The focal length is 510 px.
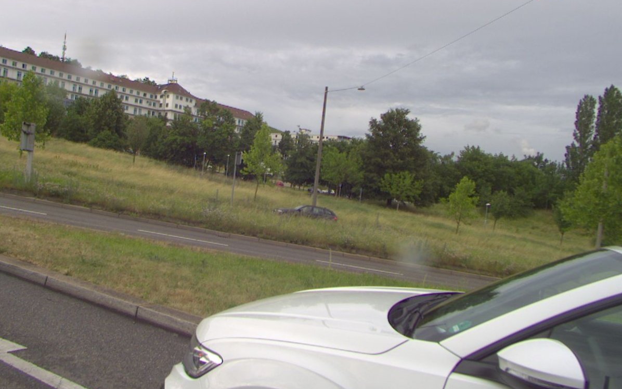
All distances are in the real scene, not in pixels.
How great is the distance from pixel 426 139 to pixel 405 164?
19.7ft

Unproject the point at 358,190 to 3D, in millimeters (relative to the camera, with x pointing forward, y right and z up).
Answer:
(76949, 6784, 543)

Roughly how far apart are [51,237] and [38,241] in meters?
1.00

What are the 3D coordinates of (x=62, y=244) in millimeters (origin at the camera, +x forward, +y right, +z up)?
(9039, -4602, -894)

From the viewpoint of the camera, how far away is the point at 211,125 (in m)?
78.0

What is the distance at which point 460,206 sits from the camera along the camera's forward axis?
51113 millimetres

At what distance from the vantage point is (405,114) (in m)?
79.0

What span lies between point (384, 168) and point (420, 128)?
882cm

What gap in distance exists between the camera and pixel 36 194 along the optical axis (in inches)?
766

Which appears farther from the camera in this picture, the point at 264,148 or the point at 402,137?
the point at 402,137

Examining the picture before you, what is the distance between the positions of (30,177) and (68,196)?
1.84 m

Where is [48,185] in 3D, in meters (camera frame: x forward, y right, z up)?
(19.70, -10.66, 0.34)

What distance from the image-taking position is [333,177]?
231 ft

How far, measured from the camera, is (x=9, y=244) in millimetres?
7778

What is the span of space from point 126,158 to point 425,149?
45374 mm

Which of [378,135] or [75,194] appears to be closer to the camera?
[75,194]

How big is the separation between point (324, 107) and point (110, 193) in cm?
2392

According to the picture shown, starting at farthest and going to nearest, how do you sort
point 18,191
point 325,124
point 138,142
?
point 138,142
point 325,124
point 18,191

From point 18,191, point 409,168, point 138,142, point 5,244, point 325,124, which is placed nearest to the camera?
point 5,244

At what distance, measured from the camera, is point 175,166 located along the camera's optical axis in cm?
7722

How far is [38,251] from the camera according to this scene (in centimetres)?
769

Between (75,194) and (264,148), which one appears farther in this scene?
(264,148)

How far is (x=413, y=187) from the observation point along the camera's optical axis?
235 feet
